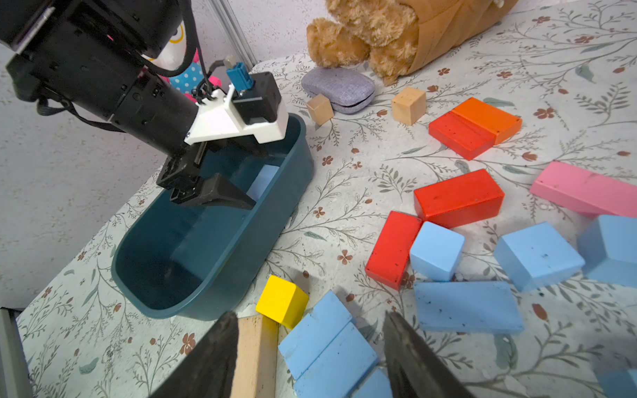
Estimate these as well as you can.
Estimate how far from the lens the point at (x=43, y=57) is. In centimeters, please. Tell me briefly. Answer: About 14.6 cm.
I'd like to know how much farther the point at (x=252, y=56) is than the point at (x=422, y=132) from where the camera is. In centimeters, please. Tell me briefly. Answer: 39.9 cm behind.
Which is the closer of the two, the point at (x=35, y=216) or the point at (x=455, y=12)? Tell me briefly. Answer: The point at (x=455, y=12).
distance camera the point at (x=579, y=150)
In centimeters, please. Tell me briefly. Answer: Looks like 21.5 cm.
